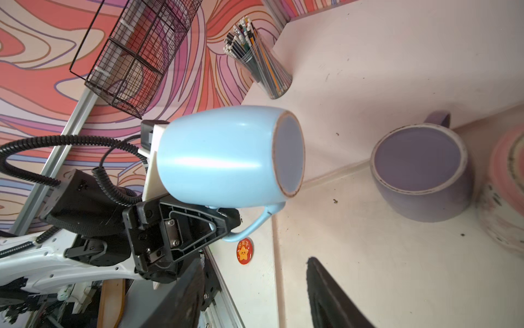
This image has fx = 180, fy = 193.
Where do I need to move, side to side and up and down, to be pointing at the light blue mug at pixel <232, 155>?
(1) 0.011 m left and 0.038 m down
(2) 0.011 m left and 0.038 m up
Answer: 2
Does the handle at pixel <439, 117> lie left or right of the jaws?
(1) left
(2) right
Answer: 2
How much up-down offset separates the handle at pixel <439, 117> from the TCP's approach line in the tool frame?
(1) 0.038 m up
(2) 0.038 m down
Answer: 1
gripper pushed 0.3 m where it points... still short of the handle at pixel <439, 117>?
(1) Yes
(2) No
Answer: 2
What forward advance puts the fingertips level with the light blue mug?
(1) 0.046 m
(2) 0.067 m
Answer: 1
